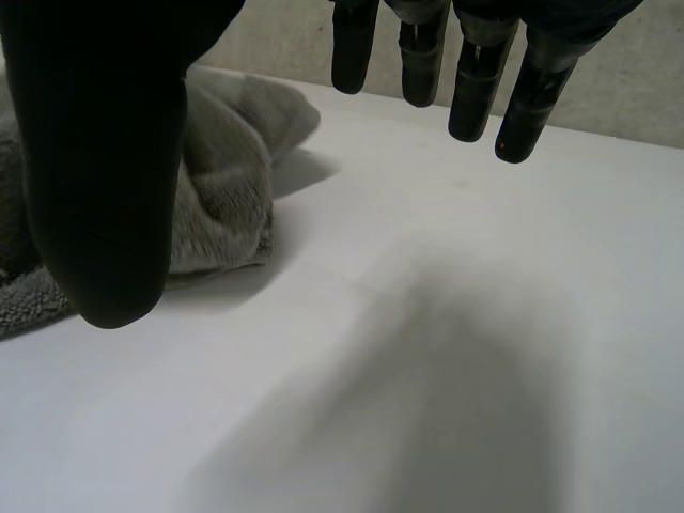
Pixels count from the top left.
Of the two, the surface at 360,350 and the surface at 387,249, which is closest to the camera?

the surface at 360,350

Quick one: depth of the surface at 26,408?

approximately 19.4 cm

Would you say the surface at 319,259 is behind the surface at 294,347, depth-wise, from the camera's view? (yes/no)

yes

